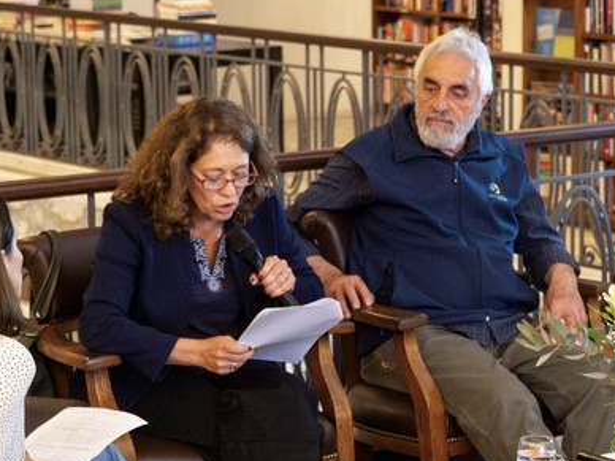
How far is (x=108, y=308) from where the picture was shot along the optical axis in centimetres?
357

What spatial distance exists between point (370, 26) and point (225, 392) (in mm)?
8589

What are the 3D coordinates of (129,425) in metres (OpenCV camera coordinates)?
(-0.31, 0.34, 3.09)

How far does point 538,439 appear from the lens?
2.89m

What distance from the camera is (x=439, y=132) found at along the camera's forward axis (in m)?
4.10

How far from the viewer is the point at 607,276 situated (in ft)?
18.0

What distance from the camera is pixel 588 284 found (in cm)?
419

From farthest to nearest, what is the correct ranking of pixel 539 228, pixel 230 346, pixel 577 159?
1. pixel 577 159
2. pixel 539 228
3. pixel 230 346

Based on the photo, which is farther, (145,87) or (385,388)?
(145,87)

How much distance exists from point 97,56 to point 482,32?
6.73ft

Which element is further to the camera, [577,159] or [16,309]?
[577,159]

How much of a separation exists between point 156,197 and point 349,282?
1.79 feet

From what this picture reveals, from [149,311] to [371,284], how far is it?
2.06 feet

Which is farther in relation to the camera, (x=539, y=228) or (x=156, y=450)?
(x=539, y=228)

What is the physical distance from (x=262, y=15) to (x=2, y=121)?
3552mm

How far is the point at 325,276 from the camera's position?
4.00 meters

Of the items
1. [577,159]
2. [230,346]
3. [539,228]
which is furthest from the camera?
[577,159]

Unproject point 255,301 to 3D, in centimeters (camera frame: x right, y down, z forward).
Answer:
(-11, 15, 372)

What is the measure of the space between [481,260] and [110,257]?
0.93 meters

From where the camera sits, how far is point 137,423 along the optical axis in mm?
3106

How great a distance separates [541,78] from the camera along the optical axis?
9329 millimetres

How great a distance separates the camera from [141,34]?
995 centimetres

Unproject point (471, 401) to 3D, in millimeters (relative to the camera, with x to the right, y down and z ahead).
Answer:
(356, 371, 3769)
